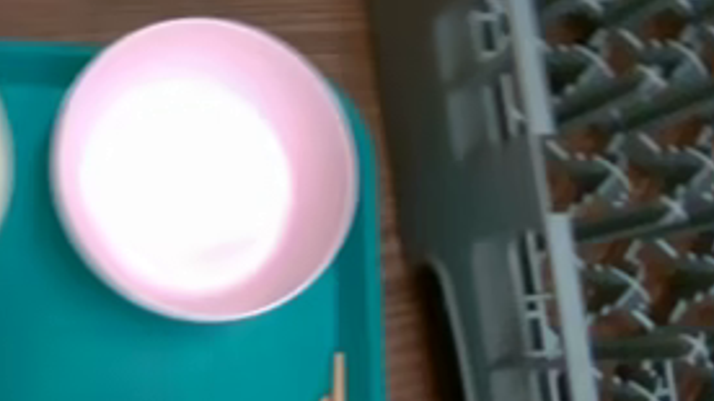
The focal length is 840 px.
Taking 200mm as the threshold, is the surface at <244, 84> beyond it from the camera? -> Yes
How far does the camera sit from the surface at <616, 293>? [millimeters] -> I'd estimate 423mm.
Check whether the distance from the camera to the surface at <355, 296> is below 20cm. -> No
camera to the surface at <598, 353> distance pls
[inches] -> It's 15.0in away.
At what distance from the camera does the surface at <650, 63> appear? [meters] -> Close to 0.464m.
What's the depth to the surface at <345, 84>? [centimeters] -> Somewhere near 41.1cm.
